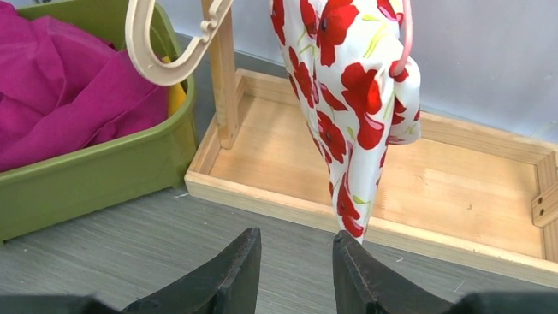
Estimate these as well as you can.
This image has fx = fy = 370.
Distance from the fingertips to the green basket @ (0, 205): 43.1 cm.
